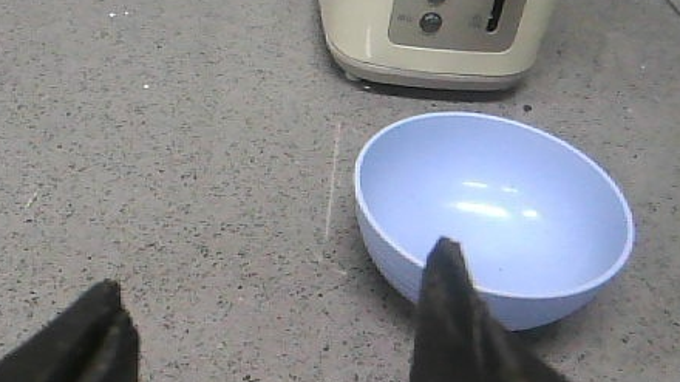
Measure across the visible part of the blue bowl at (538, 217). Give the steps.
True span ≈ 12.7 cm
Edges: (356, 179), (626, 258)
Span in the image = sqrt((626 - 356)^2 + (258 - 179)^2) = 281 px
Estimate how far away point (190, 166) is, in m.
0.45
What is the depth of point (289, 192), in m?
0.44
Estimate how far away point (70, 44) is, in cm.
54.6
